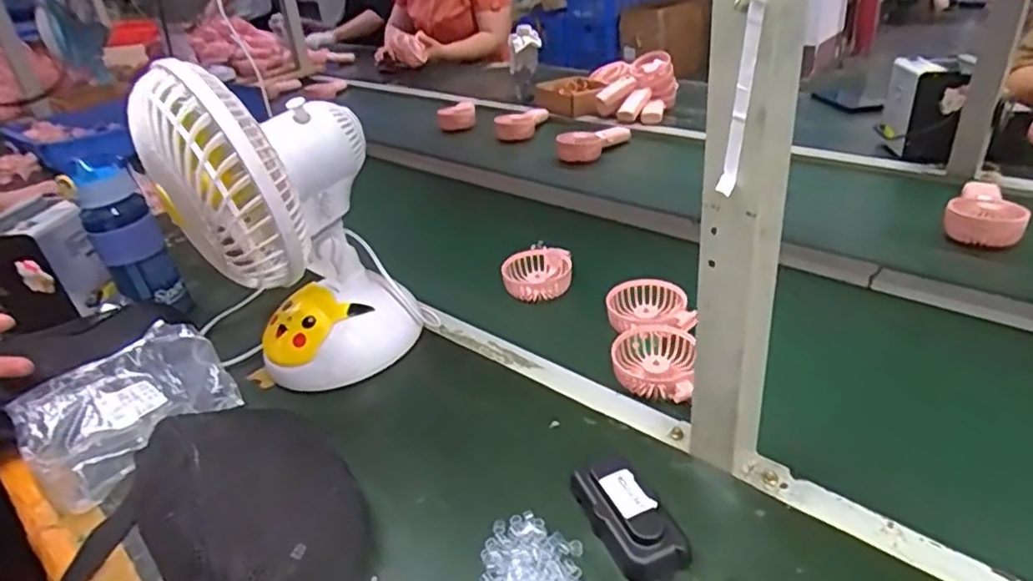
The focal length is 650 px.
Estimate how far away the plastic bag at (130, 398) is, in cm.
64.0
